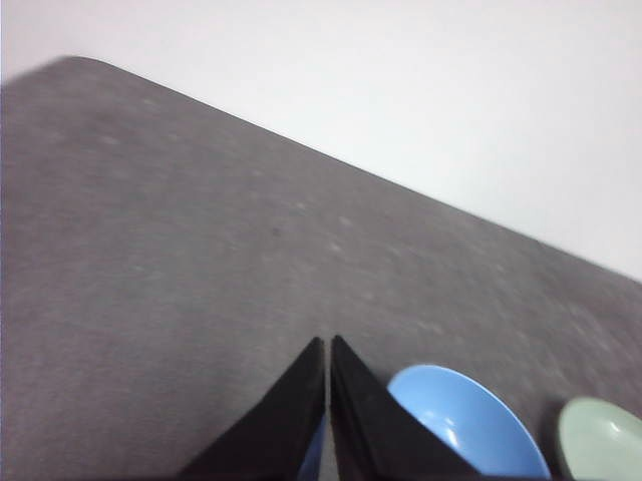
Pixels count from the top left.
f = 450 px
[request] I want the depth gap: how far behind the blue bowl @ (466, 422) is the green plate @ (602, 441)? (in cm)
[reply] 9.5cm
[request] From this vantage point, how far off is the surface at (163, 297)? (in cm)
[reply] 37.8cm
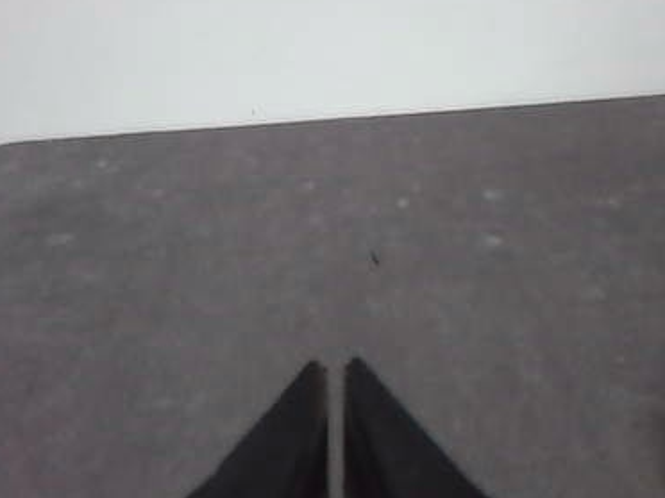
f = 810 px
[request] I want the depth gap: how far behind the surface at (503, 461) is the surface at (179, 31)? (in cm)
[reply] 34.6cm
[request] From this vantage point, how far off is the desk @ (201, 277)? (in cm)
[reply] 49.1cm
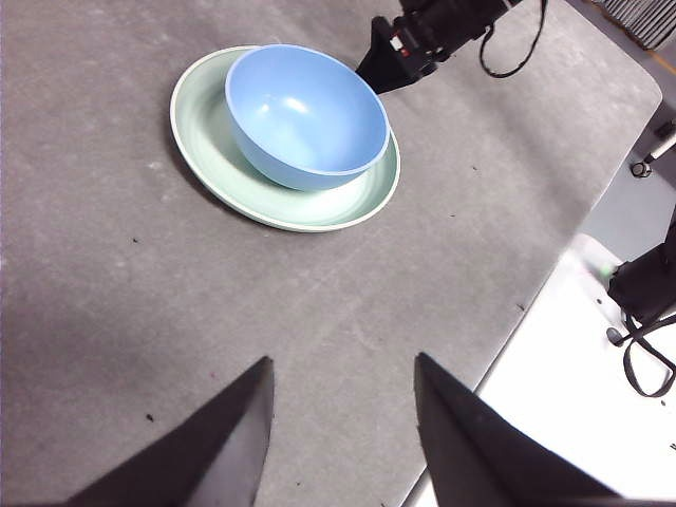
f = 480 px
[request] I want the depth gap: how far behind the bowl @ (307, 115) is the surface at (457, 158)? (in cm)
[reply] 6.8cm
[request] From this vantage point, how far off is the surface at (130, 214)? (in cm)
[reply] 34.4cm
